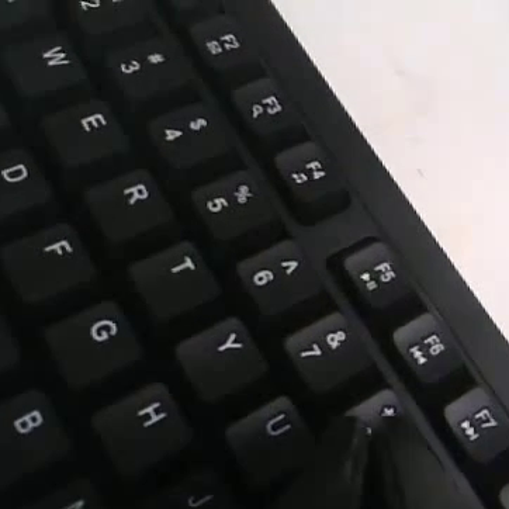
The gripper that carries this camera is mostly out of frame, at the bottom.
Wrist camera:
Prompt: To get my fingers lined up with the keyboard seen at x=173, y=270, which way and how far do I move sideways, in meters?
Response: I'd say 0.038 m left.

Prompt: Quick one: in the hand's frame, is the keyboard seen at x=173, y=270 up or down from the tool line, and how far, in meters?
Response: It's 0.032 m up in the gripper's frame.

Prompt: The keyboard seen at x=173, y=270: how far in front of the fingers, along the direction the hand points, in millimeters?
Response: 33 mm along the approach axis.

